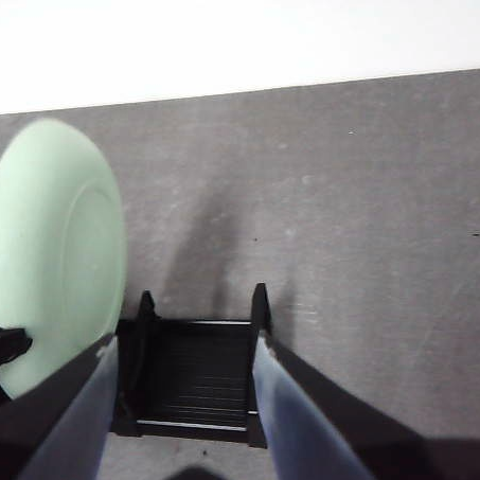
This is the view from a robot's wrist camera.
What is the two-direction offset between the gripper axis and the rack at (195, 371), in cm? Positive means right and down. (0.7, 20.2)
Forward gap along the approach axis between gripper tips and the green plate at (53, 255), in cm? 17.1
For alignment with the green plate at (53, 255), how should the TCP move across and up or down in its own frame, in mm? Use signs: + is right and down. (-84, 37)
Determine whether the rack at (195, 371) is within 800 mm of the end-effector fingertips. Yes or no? yes
